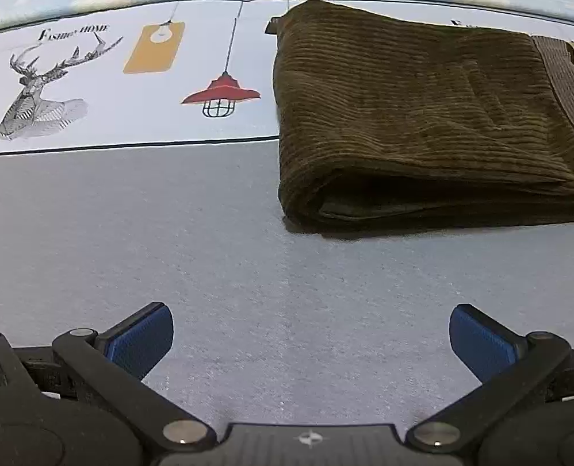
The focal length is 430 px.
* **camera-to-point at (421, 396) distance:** 25.4 centimetres
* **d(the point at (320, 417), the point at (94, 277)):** 19.5 centimetres
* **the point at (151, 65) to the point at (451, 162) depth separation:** 18.9 centimetres
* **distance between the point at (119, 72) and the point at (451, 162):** 40.1 centimetres
